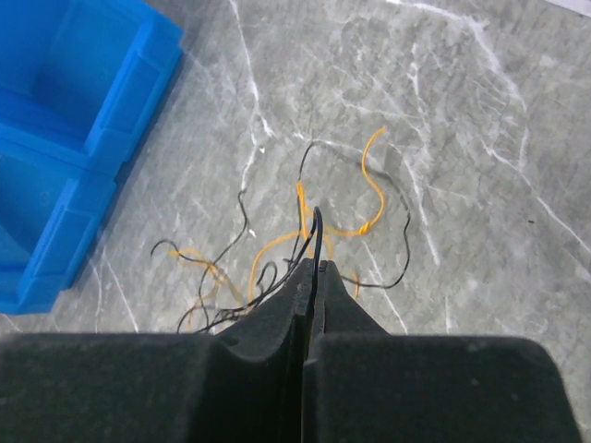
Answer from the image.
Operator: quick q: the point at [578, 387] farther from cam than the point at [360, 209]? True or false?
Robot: False.
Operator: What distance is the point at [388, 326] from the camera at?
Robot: 28.4 cm.
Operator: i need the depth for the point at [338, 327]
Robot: 8.4 cm.
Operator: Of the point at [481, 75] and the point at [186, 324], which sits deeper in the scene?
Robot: The point at [186, 324].
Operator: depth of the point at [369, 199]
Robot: 30.1 cm.
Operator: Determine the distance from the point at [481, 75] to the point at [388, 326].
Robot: 19.2 cm.
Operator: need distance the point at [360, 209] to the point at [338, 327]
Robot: 22.7 cm.
